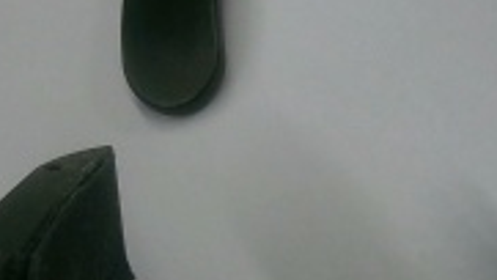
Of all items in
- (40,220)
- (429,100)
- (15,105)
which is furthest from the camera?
(15,105)

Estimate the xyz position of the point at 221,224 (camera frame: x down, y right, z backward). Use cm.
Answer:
(1.9, -0.6, -13.6)

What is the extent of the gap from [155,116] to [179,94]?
1.1 cm

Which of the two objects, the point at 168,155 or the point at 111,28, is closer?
the point at 168,155

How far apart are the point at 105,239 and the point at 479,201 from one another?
76 millimetres

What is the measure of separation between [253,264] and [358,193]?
0.028m

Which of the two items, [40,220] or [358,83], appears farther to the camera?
[358,83]

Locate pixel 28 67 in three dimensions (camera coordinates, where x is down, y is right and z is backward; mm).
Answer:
(-20, -61, -175)

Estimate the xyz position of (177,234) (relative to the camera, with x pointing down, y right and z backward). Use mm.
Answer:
(22, -16, -138)

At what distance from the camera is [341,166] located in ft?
0.438

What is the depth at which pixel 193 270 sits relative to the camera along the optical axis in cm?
13.3

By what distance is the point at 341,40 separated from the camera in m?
0.148

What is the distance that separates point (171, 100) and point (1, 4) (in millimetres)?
77

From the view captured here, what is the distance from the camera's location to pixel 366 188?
5.09 inches

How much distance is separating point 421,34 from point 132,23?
0.237 feet

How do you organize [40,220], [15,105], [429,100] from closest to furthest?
[40,220] < [429,100] < [15,105]

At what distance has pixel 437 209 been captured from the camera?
12.3 cm

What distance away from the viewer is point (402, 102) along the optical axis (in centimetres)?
13.6

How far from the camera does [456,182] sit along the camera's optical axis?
0.124m

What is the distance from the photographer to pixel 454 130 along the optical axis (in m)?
0.129

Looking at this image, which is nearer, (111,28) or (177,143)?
(177,143)

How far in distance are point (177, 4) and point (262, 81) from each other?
0.029m

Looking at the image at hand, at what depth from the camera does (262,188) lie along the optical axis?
13.7 centimetres
